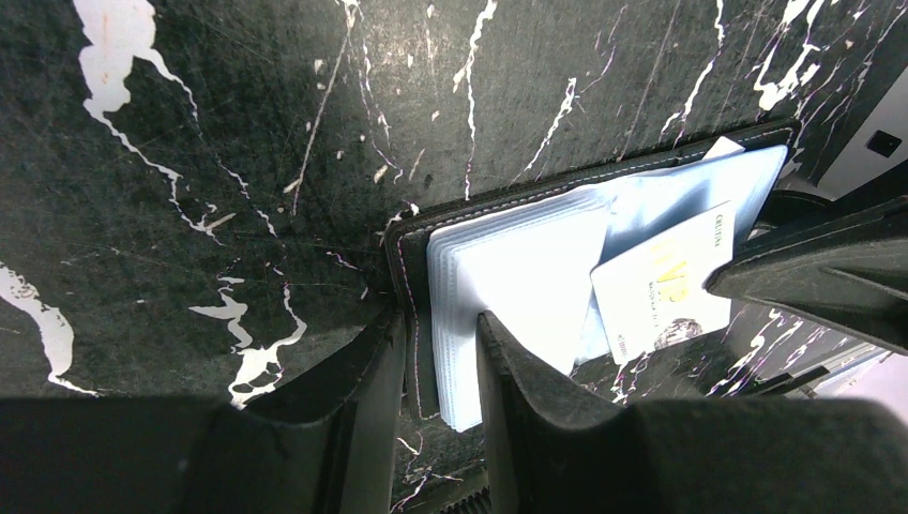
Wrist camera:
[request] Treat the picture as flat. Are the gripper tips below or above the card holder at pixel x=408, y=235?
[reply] below
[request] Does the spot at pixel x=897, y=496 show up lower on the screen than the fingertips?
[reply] yes
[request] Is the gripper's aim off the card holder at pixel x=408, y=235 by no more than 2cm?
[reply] no
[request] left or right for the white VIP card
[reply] right
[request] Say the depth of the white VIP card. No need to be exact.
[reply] 19cm
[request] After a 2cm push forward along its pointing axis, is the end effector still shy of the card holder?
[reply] no
